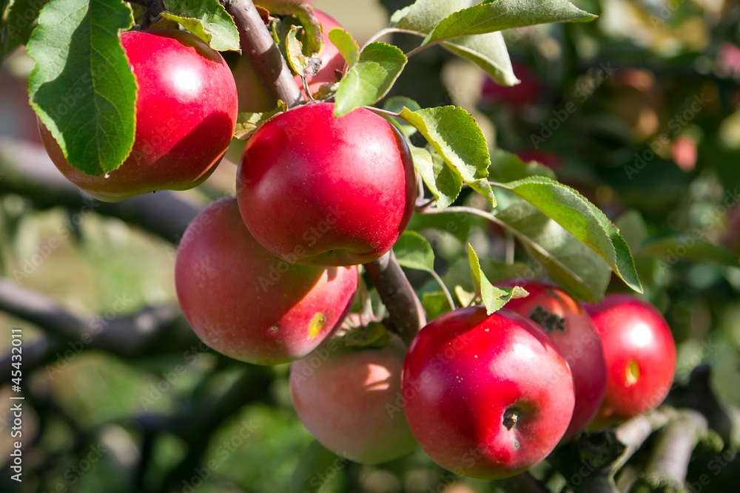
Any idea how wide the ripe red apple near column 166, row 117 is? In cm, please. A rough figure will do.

7 centimetres

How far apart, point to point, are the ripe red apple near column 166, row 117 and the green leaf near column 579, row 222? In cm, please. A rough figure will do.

18 centimetres

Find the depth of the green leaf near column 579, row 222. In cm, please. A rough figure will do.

43 centimetres

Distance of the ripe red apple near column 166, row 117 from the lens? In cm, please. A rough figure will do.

38 centimetres

